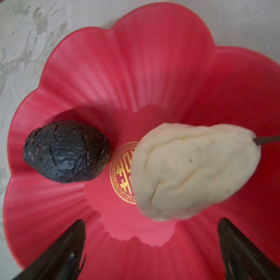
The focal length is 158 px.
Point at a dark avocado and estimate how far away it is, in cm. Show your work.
Location: (67, 150)
Edges: (25, 143), (109, 160)
Apparent span = sqrt((109 - 25)**2 + (160 - 143)**2) = 86 px
True span ~ 7.8 cm
Distance from the camera = focal length * true span / apparent span = 158 * 7.8 / 86 = 14.3 cm
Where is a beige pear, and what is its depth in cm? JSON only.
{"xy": [193, 169], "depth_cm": 8.9}
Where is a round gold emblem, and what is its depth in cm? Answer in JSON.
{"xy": [121, 172], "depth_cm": 17.1}
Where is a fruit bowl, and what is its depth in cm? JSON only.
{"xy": [145, 36], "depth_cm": 13.2}
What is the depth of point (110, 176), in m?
0.175
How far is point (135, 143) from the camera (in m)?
0.168
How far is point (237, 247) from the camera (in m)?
0.074
